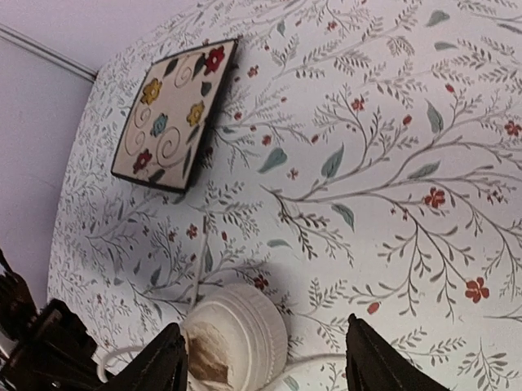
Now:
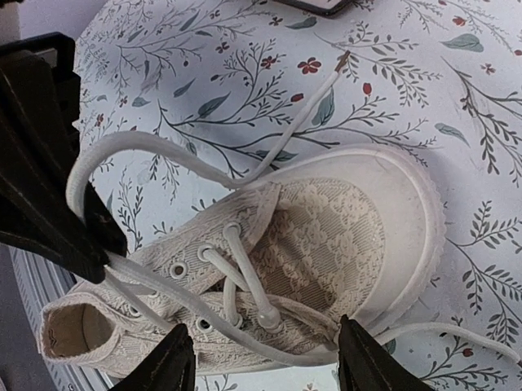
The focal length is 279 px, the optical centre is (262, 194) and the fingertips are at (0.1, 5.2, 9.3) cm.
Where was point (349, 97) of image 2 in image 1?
[217, 247]
